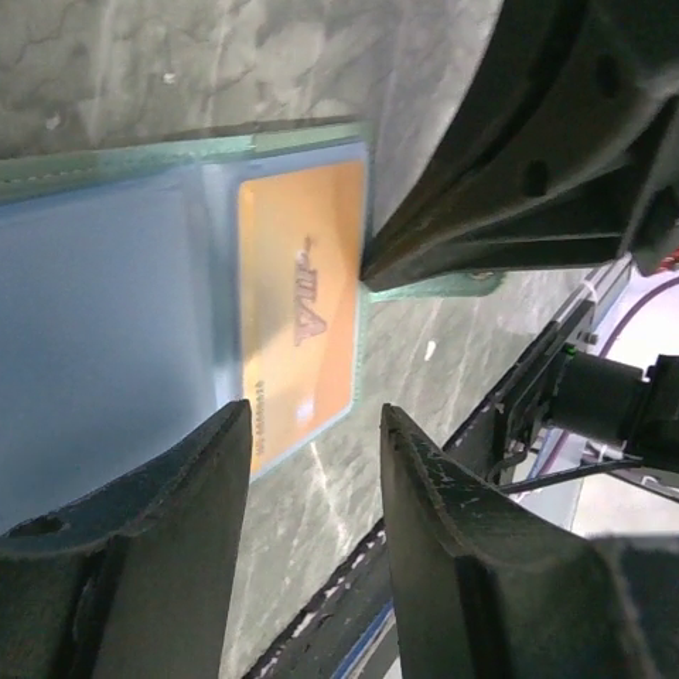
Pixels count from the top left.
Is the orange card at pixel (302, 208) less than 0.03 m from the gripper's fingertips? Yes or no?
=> No
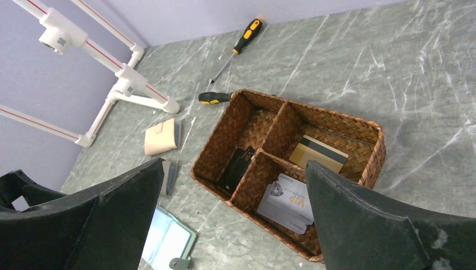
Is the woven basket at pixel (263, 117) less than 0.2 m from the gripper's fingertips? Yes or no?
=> No
